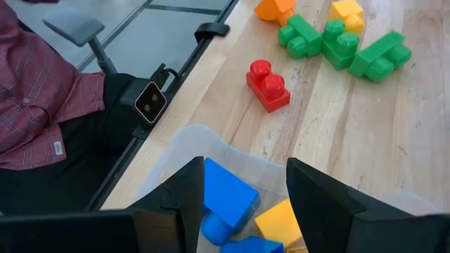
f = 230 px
Pushing the plaid shirt at pixel (50,94) from its right side in the image, would it travel toward the edge or the middle of the photo?
=> The edge
Consider two claims. First: the green brick at pixel (299,36) is farther from the lens than the blue brick at pixel (254,243). Second: the blue brick at pixel (254,243) is farther from the lens than the green brick at pixel (299,36). Which one is wrong, the second claim or the first claim?
=> The second claim
Moving straight at a fixed speed, which of the green brick at pixel (299,36) or the blue brick at pixel (254,243) would take the camera more seconds to touch?
=> The green brick
